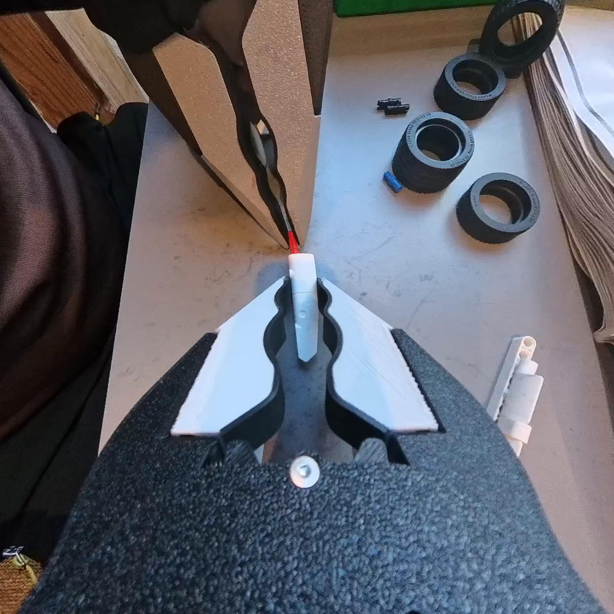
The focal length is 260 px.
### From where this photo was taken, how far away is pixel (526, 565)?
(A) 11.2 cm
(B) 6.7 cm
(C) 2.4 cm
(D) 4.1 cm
(D) 4.1 cm

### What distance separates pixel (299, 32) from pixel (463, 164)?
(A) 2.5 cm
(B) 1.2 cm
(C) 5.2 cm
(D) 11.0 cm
(D) 11.0 cm

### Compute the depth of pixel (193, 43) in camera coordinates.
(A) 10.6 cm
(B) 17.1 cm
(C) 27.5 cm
(A) 10.6 cm

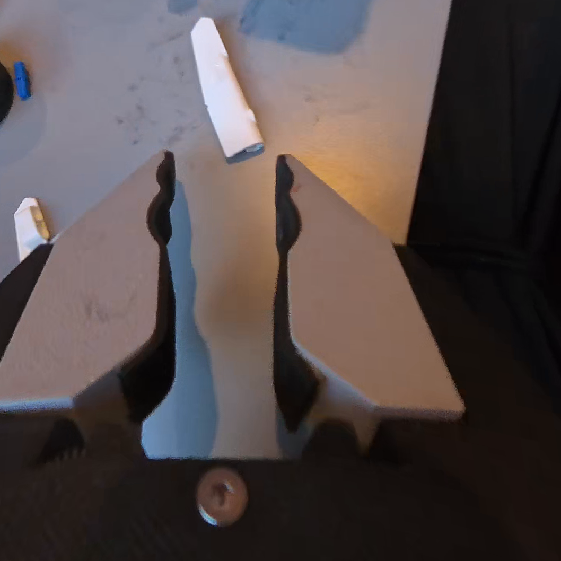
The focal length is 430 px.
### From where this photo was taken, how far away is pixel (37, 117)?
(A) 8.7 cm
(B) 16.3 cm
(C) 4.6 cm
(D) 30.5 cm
(B) 16.3 cm

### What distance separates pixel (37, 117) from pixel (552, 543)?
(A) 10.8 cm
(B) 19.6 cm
(B) 19.6 cm

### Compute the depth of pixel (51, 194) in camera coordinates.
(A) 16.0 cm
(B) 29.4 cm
(A) 16.0 cm

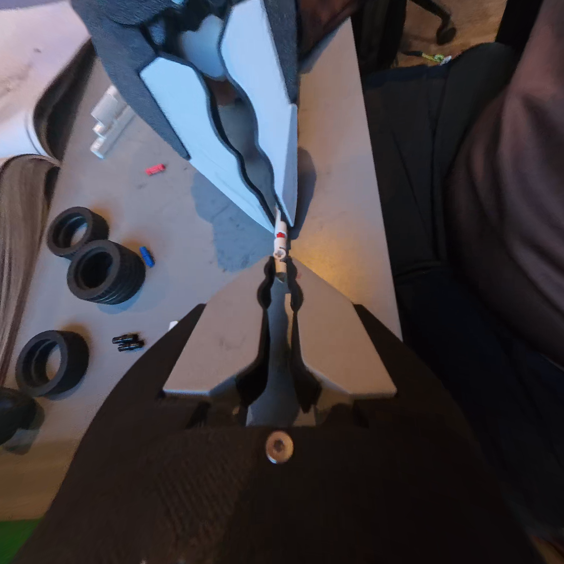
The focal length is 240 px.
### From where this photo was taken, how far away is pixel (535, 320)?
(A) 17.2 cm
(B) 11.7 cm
(A) 17.2 cm

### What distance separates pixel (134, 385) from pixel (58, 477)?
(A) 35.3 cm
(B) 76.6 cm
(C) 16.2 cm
(C) 16.2 cm

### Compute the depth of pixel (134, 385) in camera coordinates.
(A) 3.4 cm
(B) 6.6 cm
(B) 6.6 cm

